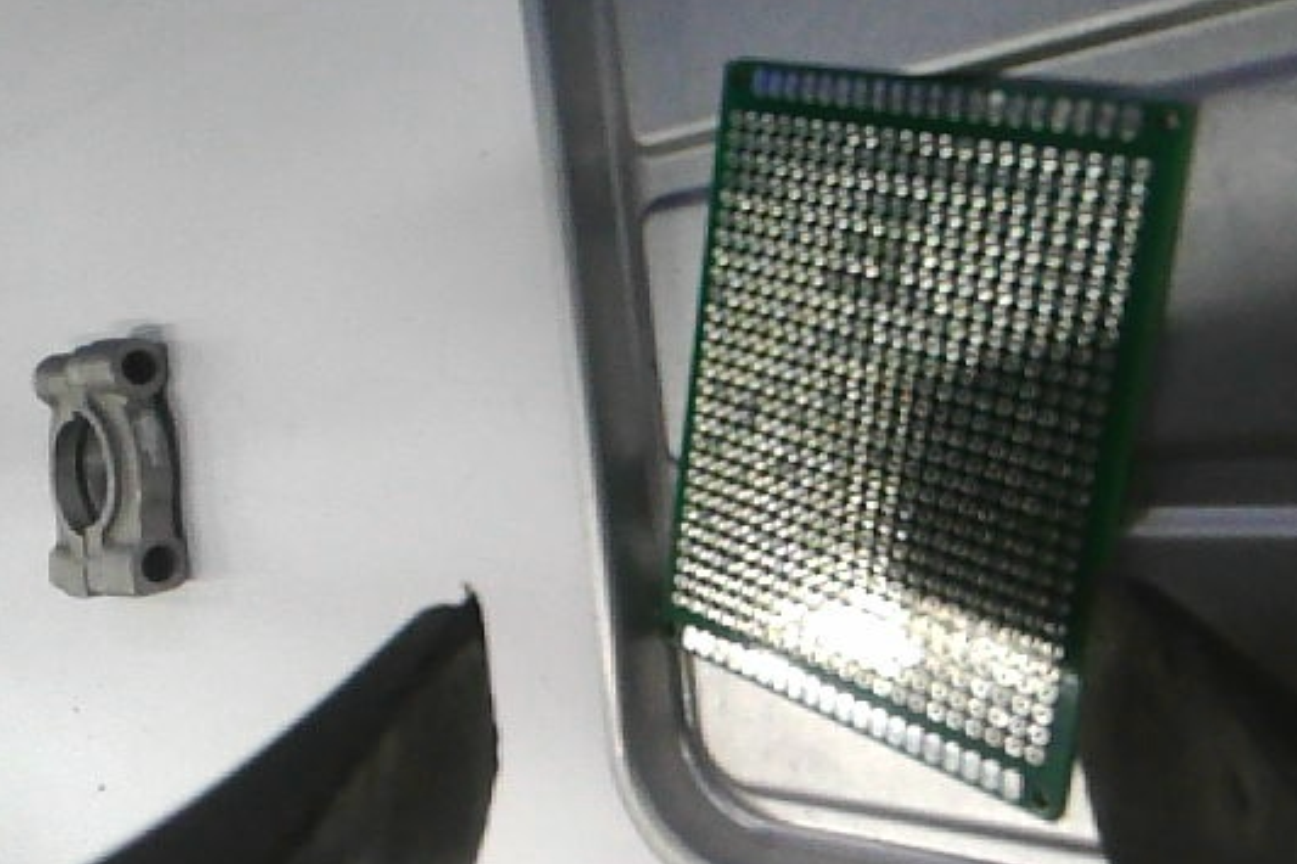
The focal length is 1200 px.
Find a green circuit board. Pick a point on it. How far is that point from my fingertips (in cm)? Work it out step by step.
Where the fingertips would meet: pixel (792, 683), depth ≈ 11.7 cm
Green circuit board: pixel (940, 254), depth ≈ 13.6 cm
Forward = object depth - fingertip depth = 13.6 - 11.7 = 1.9 cm
Right of the fingertips ≈ 1.7 cm
Down from the fingertips ≈ -4.3 cm
Total distance = √(forward² + right² + down²) = √(1.9² + 1.7² + (-4.3)²) = 5.0 cm
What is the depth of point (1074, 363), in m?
0.128
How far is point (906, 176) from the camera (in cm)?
13.8
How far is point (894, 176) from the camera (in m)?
0.139
